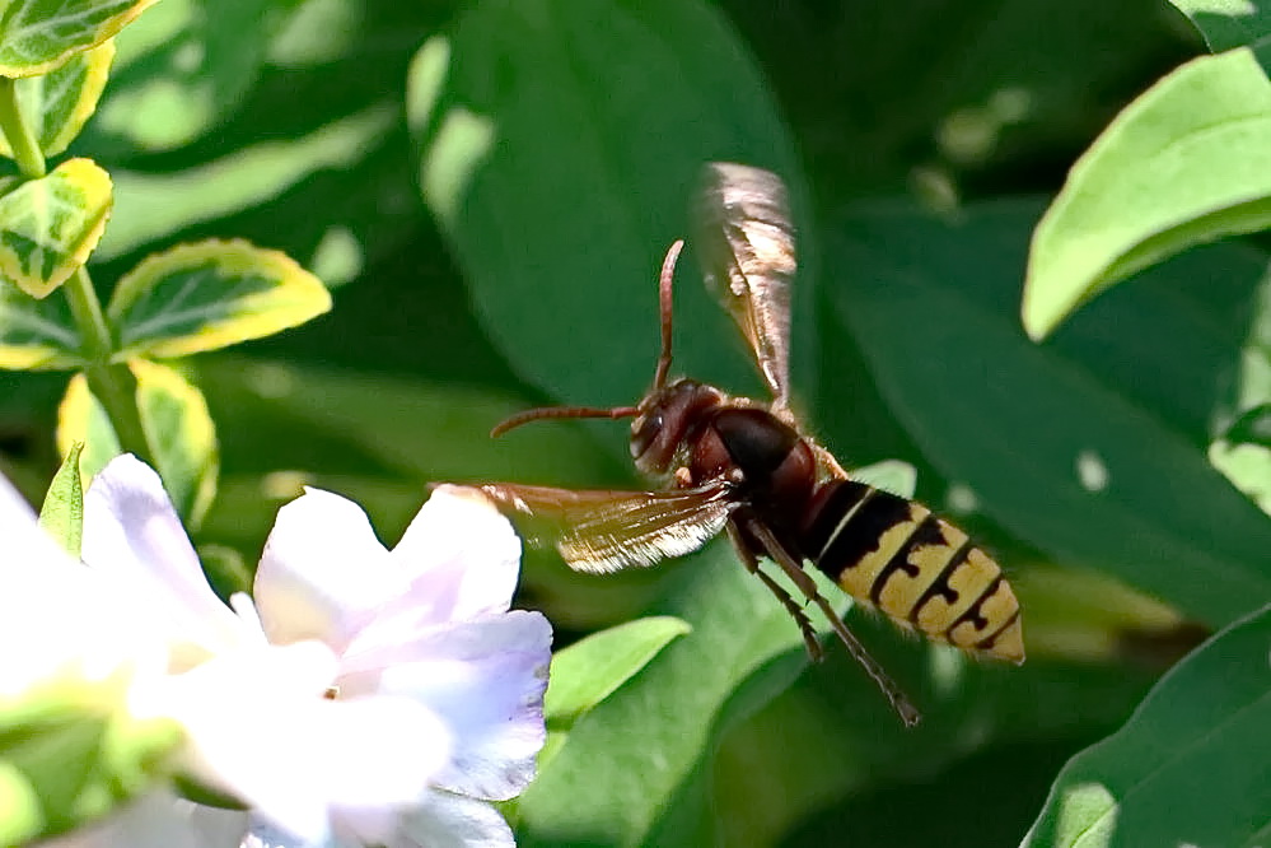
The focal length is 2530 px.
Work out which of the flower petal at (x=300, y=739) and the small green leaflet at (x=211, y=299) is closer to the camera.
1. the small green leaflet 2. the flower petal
2.
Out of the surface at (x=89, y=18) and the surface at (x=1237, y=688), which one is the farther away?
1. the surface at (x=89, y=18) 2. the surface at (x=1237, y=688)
2.
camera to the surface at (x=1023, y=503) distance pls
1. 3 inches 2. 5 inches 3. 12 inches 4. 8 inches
4.
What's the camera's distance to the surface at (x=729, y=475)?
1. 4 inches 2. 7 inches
2.
